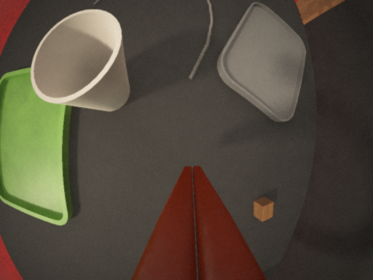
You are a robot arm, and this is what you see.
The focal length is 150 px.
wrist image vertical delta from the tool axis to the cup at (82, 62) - 11 cm up
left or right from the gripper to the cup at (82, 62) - left
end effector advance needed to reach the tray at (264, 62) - 12 cm
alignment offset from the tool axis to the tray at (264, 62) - 12 cm right, 12 cm up
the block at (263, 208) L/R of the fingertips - right
